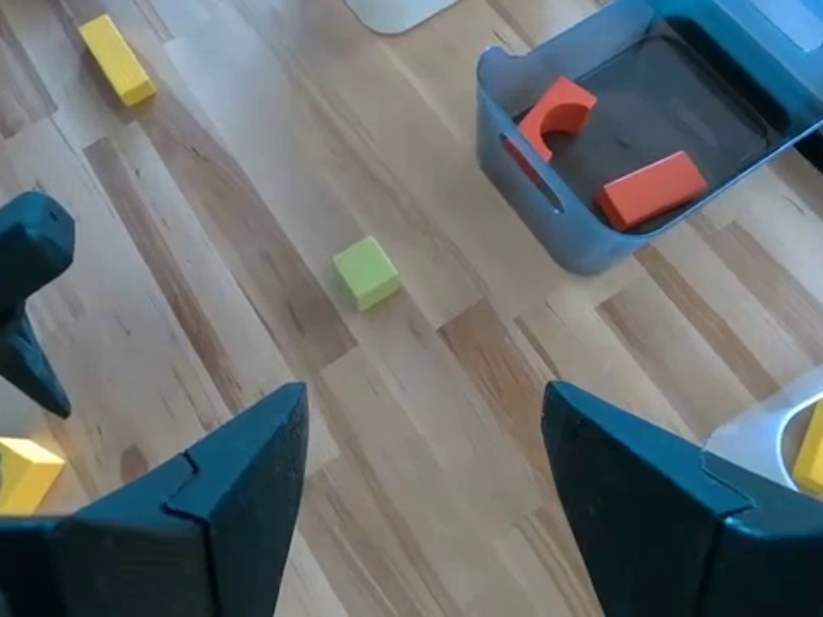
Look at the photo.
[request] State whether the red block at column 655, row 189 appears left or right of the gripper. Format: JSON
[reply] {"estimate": "right"}
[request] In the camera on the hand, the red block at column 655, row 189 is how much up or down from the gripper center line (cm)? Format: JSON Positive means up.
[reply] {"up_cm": 0.4}
